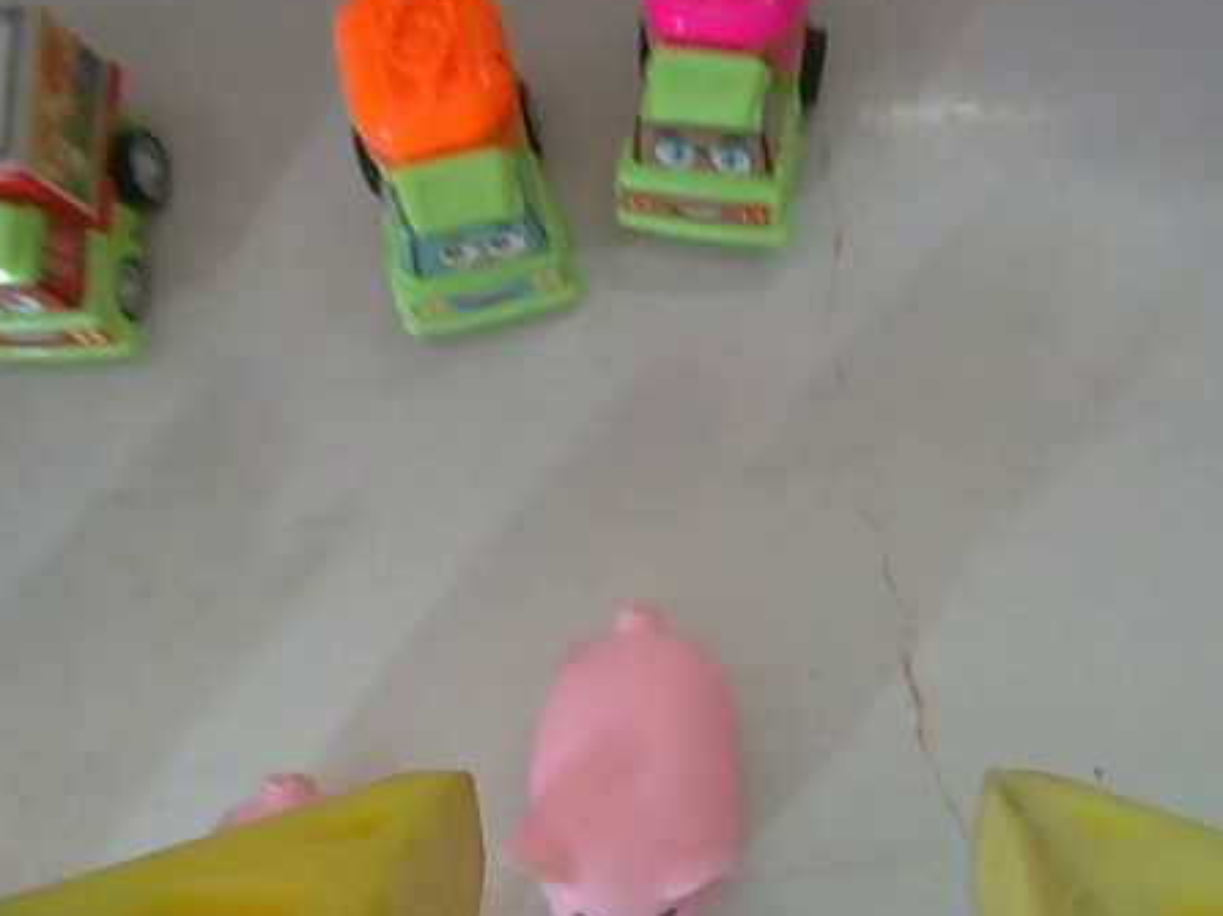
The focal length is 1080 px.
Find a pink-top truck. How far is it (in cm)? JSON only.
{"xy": [730, 45], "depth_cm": 16.2}
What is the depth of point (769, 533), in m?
0.178
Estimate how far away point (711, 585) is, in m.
0.177
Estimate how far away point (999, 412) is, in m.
0.180
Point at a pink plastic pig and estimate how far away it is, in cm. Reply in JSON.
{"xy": [626, 840], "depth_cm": 14.6}
